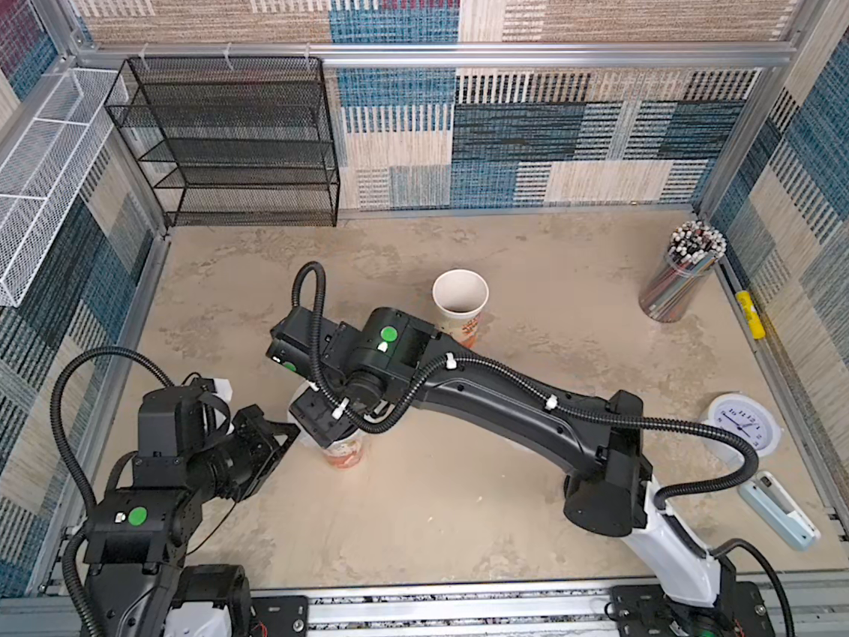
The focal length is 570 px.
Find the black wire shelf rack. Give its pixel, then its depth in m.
(220, 140), 1.125 m
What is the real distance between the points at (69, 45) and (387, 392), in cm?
82.2
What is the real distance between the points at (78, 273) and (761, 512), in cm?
114.4
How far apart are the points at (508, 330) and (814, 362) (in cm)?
50.8
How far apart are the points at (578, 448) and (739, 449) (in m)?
0.121
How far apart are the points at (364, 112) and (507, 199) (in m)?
0.379
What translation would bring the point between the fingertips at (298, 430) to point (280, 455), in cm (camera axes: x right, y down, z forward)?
-0.4, 0.7, -7.9
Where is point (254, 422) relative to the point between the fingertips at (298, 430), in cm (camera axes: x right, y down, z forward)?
-3.1, -3.5, -9.5
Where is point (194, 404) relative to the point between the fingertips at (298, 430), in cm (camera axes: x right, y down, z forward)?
-7.0, -7.5, -17.0
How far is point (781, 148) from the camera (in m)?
1.020
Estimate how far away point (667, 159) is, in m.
1.179
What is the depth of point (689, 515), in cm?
84.6
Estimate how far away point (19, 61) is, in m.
0.843
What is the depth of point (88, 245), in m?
1.007
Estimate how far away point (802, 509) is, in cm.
82.1
